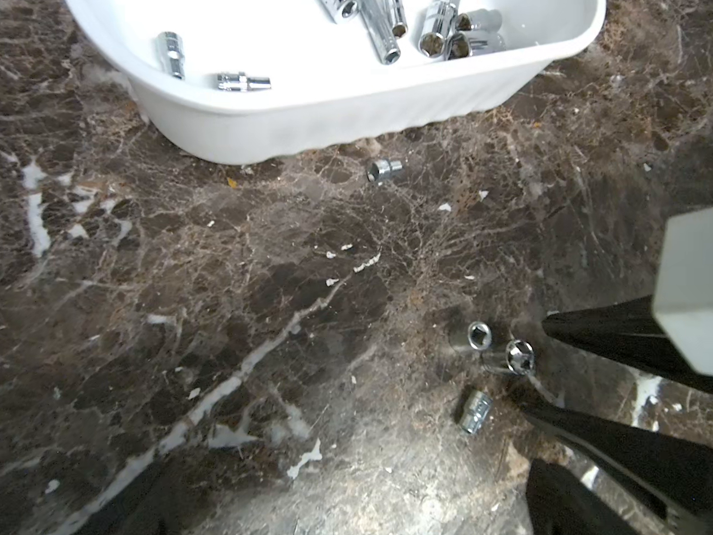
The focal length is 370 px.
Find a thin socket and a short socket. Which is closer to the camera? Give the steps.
Thin socket: pixel (394, 5), depth ≈ 22.1 cm
Short socket: pixel (511, 358), depth ≈ 19.5 cm
Compare the depths: 19.5 < 22.1
Closer: short socket
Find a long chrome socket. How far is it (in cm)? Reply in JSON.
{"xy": [442, 14], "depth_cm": 21.7}
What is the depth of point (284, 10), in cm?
20.6
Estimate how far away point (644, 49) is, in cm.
30.5
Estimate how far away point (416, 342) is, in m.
0.188
